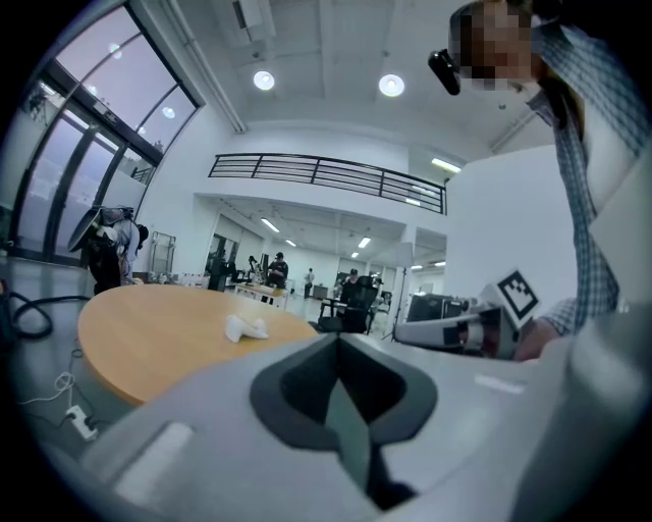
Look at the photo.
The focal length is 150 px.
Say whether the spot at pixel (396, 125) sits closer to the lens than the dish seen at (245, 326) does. no
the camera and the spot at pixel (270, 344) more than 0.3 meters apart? yes
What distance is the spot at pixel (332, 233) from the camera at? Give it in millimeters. 4609 millimeters
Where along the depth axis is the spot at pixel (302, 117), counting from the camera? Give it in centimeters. 298.2 centimeters
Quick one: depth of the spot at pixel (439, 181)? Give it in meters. 3.834 meters
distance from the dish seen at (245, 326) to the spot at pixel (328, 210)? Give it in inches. 106.6 inches
